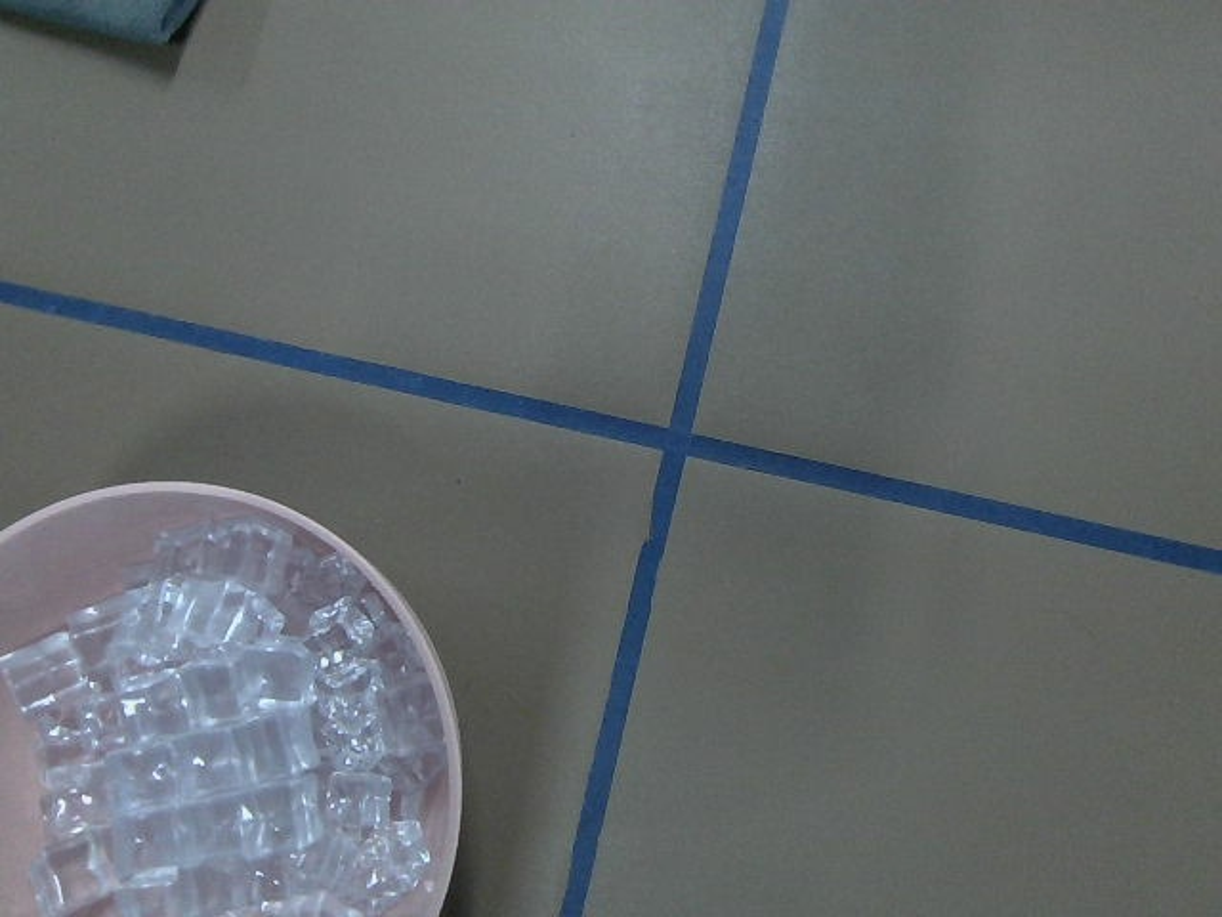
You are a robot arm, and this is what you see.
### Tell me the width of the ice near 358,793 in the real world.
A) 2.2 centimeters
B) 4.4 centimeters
A)

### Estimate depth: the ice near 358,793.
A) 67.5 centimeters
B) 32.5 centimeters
B)

